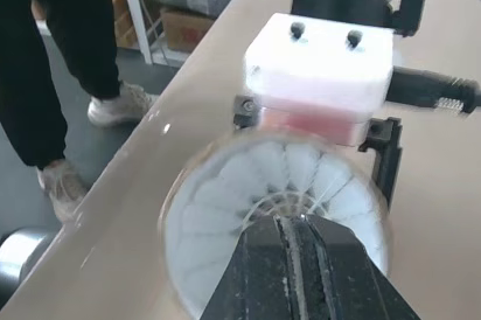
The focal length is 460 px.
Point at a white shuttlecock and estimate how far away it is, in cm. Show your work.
Pixel: (256, 174)
Opposite edges: (163, 239), (374, 187)
Apparent size = sqrt((374 - 163)**2 + (239 - 187)**2) = 217 px
True size ~ 6.5 cm
Depth = focal length * true size / apparent size = 460 * 6.5 / 217 = 13.8 cm
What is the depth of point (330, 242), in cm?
7.5
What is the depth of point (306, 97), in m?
0.15
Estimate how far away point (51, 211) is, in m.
1.17
